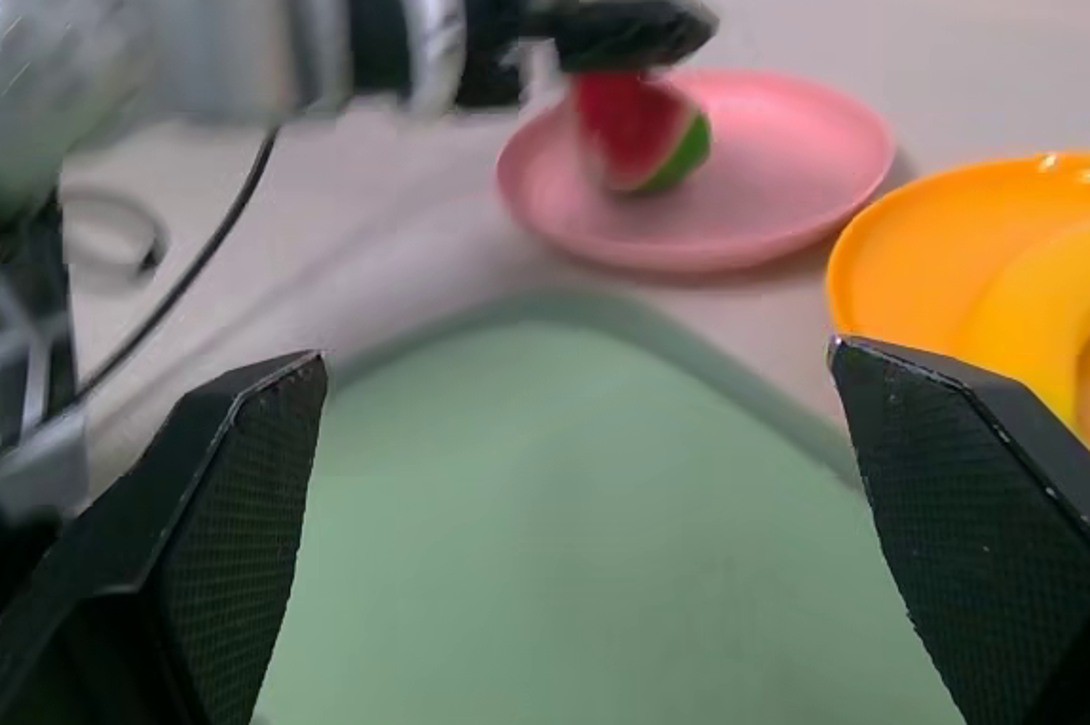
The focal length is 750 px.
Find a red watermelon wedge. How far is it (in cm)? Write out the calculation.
Position in the image: (638, 128)
Edge pixels: (580, 132), (711, 132)
Size in the image = 711 − 580 = 131 px
Physical size ≈ 6.5 cm
Depth = focal length × physical size ÷ size in the image = 750 × 6.5 ÷ 131 = 37.2 cm
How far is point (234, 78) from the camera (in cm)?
25.0
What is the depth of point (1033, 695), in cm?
6.4
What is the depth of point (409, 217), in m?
0.422
